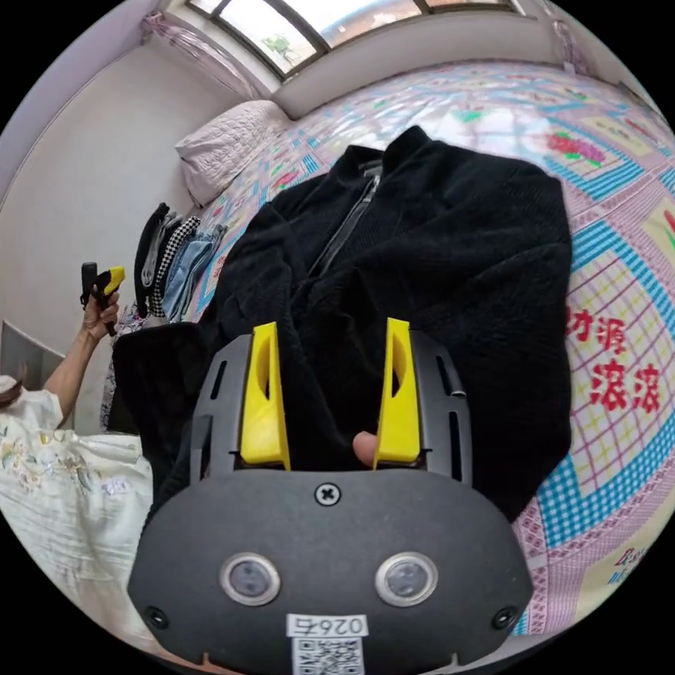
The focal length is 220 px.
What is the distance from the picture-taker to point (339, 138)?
578 millimetres

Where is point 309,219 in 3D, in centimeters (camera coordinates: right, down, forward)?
(-5.0, -21.1, 35.8)

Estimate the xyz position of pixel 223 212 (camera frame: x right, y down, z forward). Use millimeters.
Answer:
(-663, -721, 1041)

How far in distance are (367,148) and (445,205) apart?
10.39 inches

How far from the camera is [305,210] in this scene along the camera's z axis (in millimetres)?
380

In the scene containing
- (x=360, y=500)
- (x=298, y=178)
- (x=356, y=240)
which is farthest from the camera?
(x=298, y=178)

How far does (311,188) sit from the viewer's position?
388 millimetres

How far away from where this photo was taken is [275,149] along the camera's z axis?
1.123 m

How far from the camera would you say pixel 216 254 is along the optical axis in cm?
70.3

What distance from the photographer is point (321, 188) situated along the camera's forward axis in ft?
1.224

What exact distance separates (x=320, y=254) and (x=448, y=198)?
19.1cm

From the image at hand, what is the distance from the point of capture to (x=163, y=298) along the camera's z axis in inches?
31.75

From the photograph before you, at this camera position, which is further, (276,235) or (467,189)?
(276,235)

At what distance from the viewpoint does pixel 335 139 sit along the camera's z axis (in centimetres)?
59.5

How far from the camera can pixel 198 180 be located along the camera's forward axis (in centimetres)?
138.5

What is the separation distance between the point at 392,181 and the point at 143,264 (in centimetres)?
109.0

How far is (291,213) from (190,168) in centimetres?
191.5

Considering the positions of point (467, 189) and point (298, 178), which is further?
point (298, 178)

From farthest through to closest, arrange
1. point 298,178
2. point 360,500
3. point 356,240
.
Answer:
point 298,178 → point 356,240 → point 360,500

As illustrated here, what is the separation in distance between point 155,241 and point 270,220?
81.8 centimetres

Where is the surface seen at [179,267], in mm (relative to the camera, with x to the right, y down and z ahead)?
(-719, -313, 811)

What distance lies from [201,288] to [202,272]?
0.112 meters

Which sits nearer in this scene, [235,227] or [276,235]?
[276,235]
